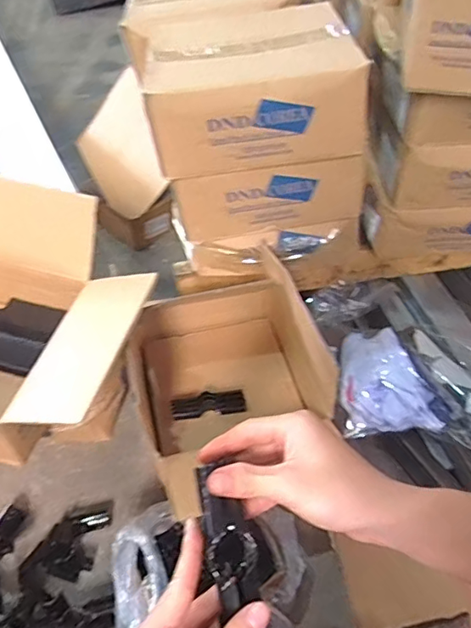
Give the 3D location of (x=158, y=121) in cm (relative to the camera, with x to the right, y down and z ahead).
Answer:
(-10.7, -26.8, 72.3)

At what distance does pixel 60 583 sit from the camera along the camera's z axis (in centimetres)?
78.9

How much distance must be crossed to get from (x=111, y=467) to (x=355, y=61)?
2.476 feet

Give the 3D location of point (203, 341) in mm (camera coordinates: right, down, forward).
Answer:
(-65, 55, 1064)

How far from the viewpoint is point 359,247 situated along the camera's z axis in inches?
39.92

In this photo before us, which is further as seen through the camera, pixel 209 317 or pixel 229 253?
pixel 209 317

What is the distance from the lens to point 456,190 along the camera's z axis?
0.88 meters

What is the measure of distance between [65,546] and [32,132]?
0.93m

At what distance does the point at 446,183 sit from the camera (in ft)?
2.83

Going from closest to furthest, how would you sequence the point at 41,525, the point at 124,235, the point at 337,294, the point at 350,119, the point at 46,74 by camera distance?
the point at 350,119 → the point at 41,525 → the point at 337,294 → the point at 124,235 → the point at 46,74

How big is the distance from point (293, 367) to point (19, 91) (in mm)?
1042

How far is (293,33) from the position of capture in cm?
78.6

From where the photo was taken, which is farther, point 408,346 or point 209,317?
point 209,317

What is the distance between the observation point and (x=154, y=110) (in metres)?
0.71

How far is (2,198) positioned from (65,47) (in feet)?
4.61

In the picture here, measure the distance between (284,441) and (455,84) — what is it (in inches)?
22.97

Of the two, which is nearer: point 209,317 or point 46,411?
point 46,411

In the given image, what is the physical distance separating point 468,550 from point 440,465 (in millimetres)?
566

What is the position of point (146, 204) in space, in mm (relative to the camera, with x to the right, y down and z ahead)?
(-204, -251, 1195)

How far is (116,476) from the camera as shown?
913 millimetres

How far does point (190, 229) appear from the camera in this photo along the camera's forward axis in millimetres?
884

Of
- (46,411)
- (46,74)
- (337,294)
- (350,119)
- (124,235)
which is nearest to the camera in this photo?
(46,411)

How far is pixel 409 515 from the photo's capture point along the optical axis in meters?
0.35
